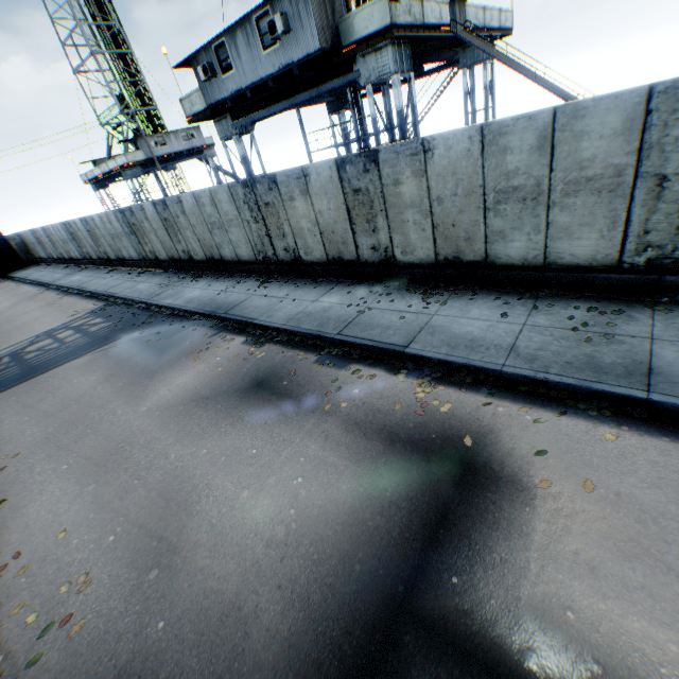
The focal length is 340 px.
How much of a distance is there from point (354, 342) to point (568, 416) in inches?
164

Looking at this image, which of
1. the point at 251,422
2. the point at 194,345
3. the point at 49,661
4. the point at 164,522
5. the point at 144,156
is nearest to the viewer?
the point at 49,661

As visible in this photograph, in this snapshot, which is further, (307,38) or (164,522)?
(307,38)

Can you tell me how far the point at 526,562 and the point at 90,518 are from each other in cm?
627

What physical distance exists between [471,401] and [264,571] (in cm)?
383

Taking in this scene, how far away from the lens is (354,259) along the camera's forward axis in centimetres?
1024

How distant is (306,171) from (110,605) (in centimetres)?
982

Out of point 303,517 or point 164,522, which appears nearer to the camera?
point 303,517

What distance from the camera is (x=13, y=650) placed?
13.3ft

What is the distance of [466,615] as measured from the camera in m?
3.28

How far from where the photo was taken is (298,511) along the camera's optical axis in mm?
4648

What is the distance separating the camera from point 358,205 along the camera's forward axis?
9.14 m

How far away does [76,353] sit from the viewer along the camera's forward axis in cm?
1180

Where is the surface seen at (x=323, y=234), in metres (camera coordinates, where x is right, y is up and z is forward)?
(-0.51, 3.22, 10.47)

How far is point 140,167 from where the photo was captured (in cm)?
3353

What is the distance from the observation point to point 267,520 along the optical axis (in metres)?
4.66

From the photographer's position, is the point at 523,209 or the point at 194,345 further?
the point at 194,345

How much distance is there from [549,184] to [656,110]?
1.61 meters

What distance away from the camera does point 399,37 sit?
11.0 meters

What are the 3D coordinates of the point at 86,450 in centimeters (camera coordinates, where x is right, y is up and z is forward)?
(-522, -229, 700)

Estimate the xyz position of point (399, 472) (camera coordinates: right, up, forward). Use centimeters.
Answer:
(84, -187, 477)

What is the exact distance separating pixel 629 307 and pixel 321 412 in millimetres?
5988

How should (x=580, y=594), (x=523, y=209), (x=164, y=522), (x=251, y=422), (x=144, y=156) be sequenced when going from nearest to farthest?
(x=580, y=594) → (x=164, y=522) → (x=251, y=422) → (x=523, y=209) → (x=144, y=156)
